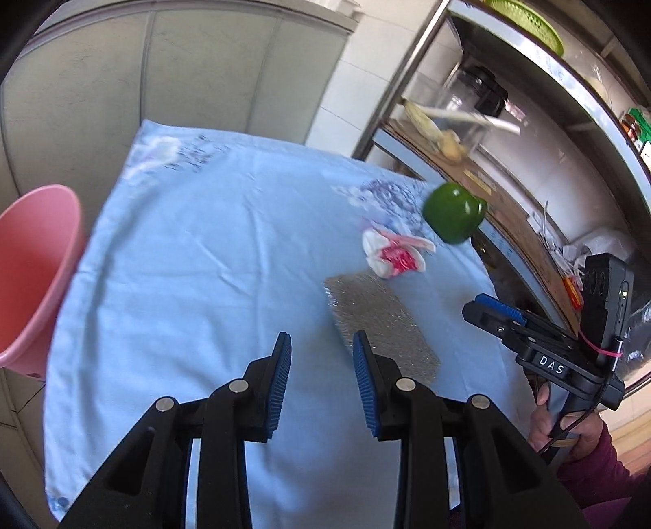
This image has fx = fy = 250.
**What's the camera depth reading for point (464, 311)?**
18 centimeters.

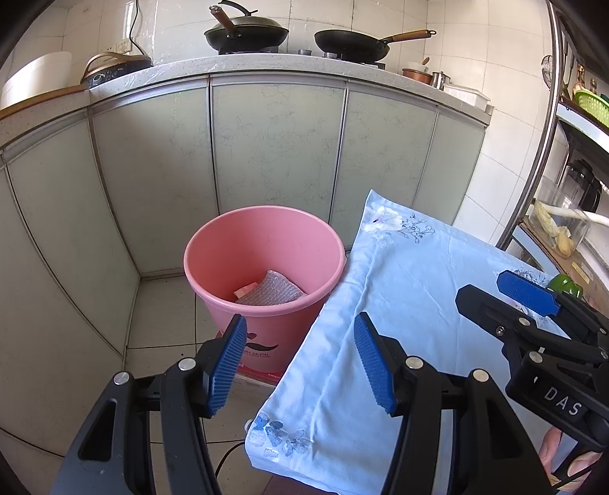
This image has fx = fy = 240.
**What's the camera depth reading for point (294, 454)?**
13 centimeters.

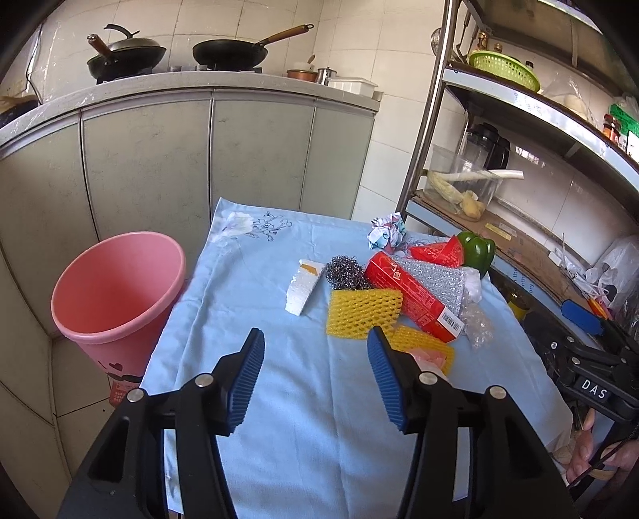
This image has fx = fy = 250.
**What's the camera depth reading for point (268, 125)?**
70 centimeters.

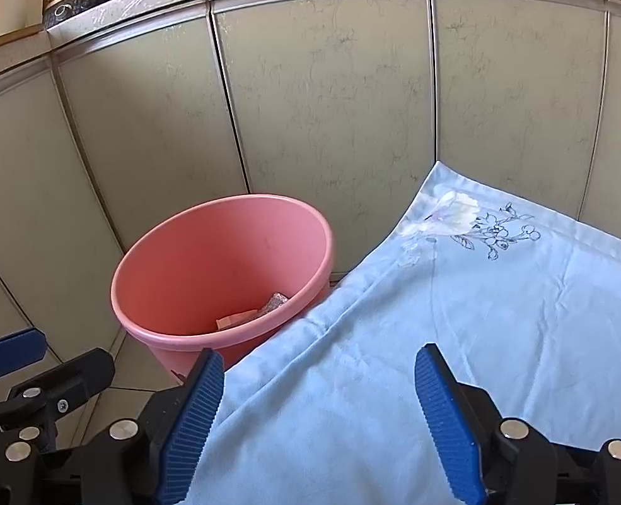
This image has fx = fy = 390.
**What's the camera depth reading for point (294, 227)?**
42 centimeters.

